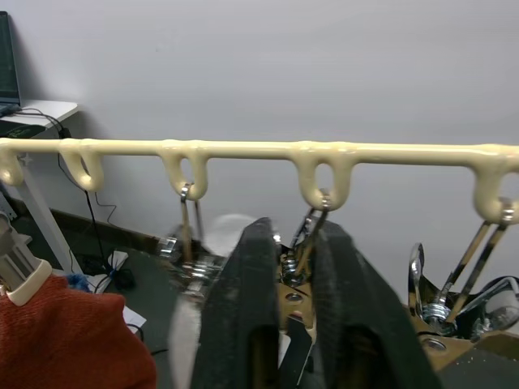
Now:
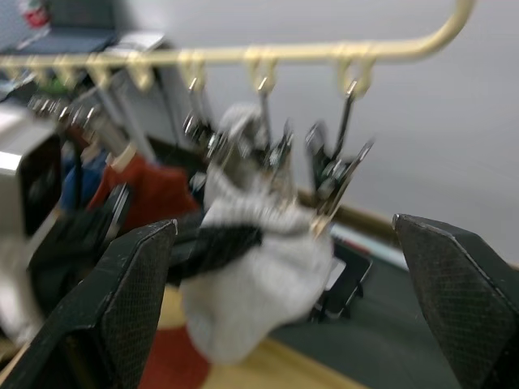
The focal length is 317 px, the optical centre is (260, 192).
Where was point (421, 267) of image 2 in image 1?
on the gripper
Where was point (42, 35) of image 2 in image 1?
out of view
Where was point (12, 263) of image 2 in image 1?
out of view
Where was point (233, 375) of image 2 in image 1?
out of view
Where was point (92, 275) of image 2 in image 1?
on the gripper
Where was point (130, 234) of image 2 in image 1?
on the gripper
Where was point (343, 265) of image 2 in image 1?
[290, 339]
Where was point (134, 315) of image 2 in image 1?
on the gripper
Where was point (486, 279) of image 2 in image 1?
on the gripper
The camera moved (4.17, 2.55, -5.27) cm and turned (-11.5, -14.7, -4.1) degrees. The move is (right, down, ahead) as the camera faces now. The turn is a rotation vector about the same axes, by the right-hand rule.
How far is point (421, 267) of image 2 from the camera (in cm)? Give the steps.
In image 1: it moves with the camera, so can't triangulate
Estimated depth: about 8.6 cm
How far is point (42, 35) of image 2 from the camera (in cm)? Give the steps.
In image 1: out of view, so can't triangulate
Estimated depth: about 113.5 cm
